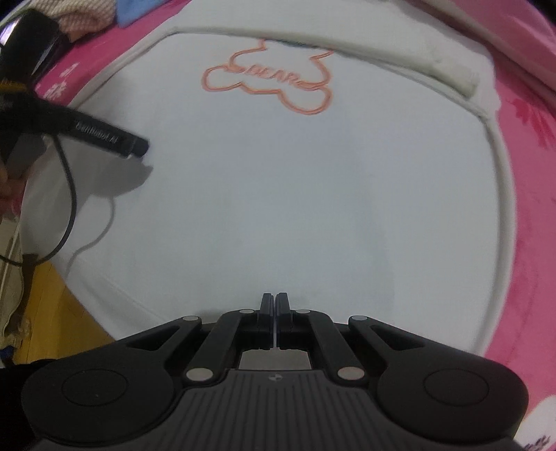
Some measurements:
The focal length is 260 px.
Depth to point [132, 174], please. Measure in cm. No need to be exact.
Point [132, 174] sits about 20 centimeters away.
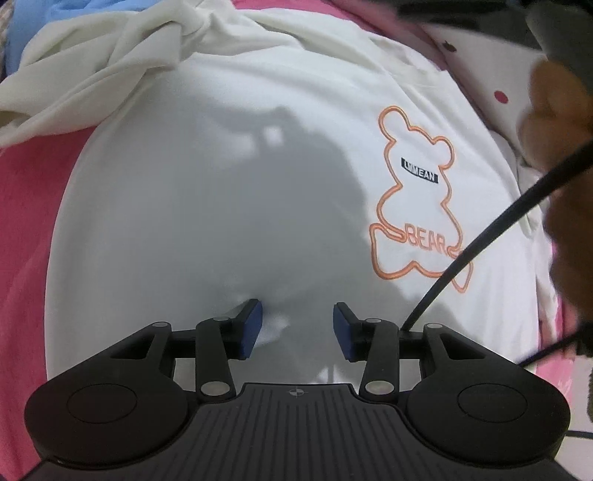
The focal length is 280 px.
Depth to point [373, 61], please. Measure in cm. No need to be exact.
Point [373, 61] sits about 23 centimeters away.
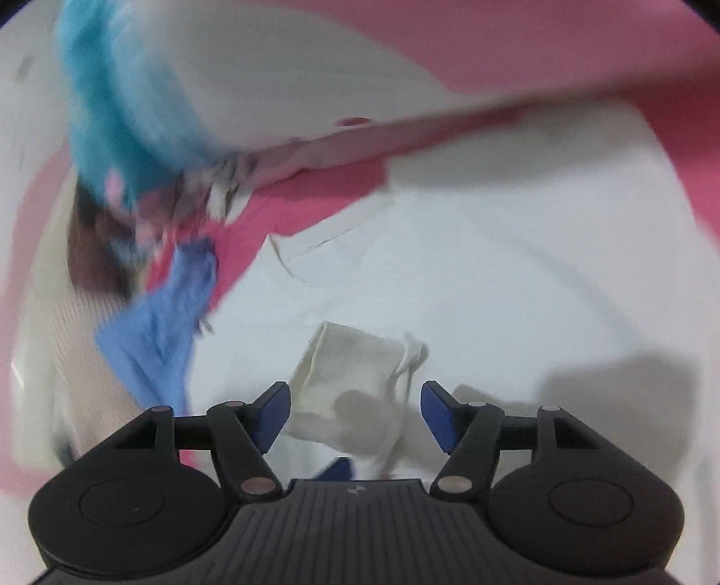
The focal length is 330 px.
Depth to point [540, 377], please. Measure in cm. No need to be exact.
Point [540, 377] sits about 17 centimeters away.
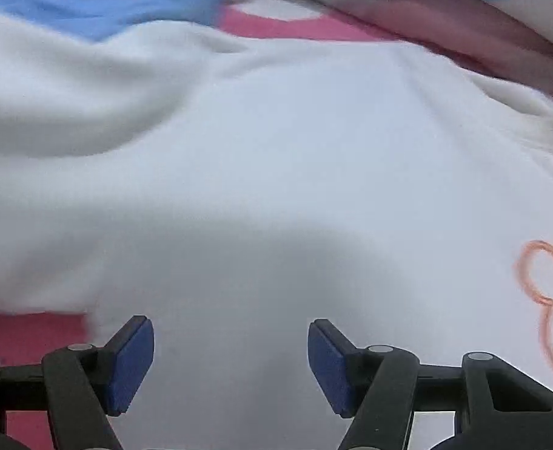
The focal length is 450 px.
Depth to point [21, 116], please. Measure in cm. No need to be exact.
Point [21, 116] sits about 18 centimeters away.
